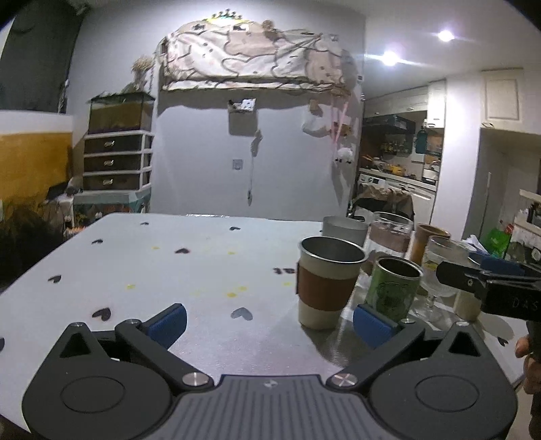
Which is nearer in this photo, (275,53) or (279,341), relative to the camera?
(279,341)

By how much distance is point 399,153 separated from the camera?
2.90 m

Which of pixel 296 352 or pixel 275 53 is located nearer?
pixel 296 352

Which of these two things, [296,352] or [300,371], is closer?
[300,371]

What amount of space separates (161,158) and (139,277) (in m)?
1.01

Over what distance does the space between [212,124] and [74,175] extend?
2.847ft

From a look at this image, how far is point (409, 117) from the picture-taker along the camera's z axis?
91.44 inches

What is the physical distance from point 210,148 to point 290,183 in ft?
1.50

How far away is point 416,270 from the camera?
0.31 meters

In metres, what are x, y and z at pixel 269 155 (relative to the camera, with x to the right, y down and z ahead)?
(0.000, -0.471, 1.241)

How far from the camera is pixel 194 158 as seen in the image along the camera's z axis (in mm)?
1195

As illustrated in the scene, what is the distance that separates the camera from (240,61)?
100.1 cm

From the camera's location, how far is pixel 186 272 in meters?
0.40

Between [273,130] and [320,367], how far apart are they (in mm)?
1196

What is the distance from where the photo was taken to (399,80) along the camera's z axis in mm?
1871

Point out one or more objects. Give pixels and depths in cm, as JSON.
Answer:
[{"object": "white table", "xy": [169, 271], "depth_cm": 39.9}, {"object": "green tin cup", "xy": [394, 288], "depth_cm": 28.9}, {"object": "brown sleeve", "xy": [326, 283], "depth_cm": 26.6}]

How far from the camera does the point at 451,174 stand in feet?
5.23

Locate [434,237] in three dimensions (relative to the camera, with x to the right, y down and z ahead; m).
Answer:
(0.255, -0.015, 0.332)
